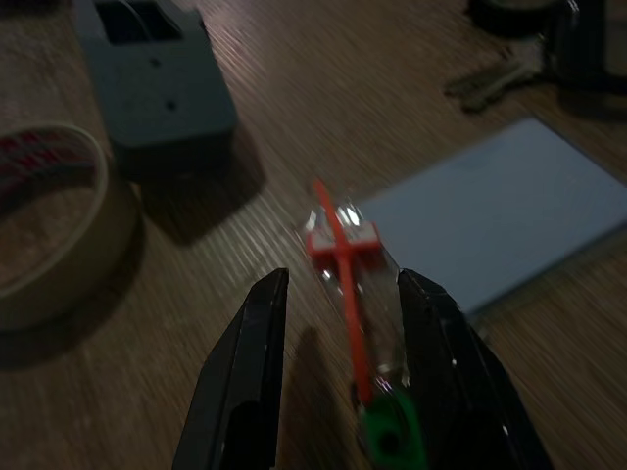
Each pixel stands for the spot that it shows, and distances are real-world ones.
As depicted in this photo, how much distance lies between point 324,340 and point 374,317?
0.71 inches

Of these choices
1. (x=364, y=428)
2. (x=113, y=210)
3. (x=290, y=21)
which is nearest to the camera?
(x=364, y=428)

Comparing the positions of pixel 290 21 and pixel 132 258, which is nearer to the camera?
pixel 132 258

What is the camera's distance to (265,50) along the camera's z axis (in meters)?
0.210

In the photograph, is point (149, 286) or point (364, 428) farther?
point (149, 286)

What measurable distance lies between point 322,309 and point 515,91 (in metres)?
0.131

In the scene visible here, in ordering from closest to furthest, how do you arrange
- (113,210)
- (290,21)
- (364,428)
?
(364,428) → (113,210) → (290,21)

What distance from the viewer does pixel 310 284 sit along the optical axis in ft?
0.453

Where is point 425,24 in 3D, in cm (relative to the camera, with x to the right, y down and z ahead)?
(5.6, -11.1, 20.6)

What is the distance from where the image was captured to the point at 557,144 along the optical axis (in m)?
0.159

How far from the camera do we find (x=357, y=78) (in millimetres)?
190

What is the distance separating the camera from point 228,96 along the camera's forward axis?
15.1 cm

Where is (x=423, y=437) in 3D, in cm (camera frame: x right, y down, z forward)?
(2.2, 4.3, 8.3)

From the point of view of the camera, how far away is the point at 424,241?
142mm

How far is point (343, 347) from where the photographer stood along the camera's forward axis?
126 millimetres

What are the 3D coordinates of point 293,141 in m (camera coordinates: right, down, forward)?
(-0.011, -0.042, 0.173)

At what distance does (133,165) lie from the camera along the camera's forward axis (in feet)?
0.466

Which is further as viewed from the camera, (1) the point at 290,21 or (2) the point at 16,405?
(1) the point at 290,21

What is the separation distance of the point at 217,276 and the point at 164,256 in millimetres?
24

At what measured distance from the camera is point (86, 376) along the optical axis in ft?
0.419

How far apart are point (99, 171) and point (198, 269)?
5.0 cm

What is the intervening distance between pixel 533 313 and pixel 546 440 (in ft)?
0.119

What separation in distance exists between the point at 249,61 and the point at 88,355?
15.8 cm
